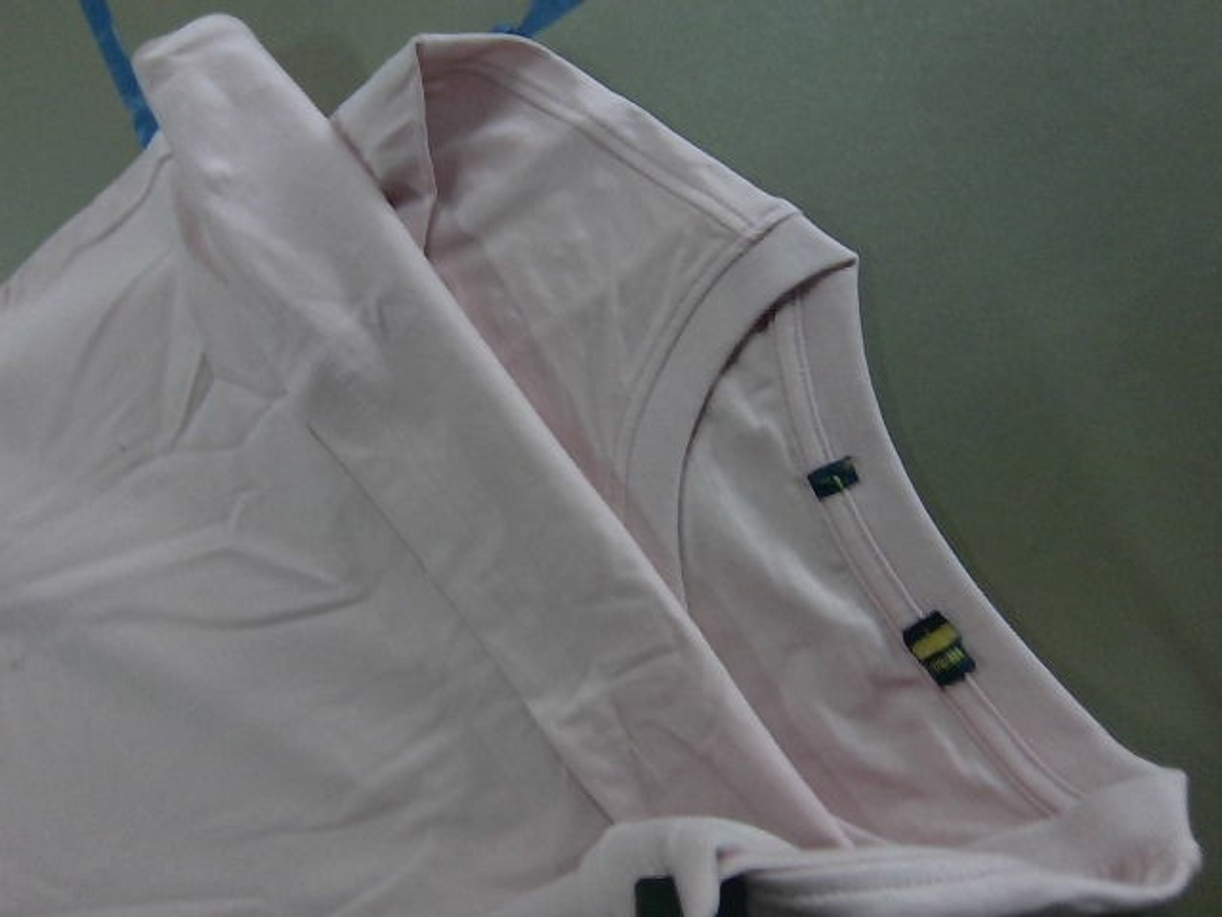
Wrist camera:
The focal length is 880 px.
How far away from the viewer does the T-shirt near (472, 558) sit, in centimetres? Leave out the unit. 25.8
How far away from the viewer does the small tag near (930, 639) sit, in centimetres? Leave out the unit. 23.0
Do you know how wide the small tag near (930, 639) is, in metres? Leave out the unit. 0.012
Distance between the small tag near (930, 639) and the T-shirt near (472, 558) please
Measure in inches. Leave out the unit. 5.0
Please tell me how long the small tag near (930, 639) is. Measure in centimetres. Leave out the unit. 1.7
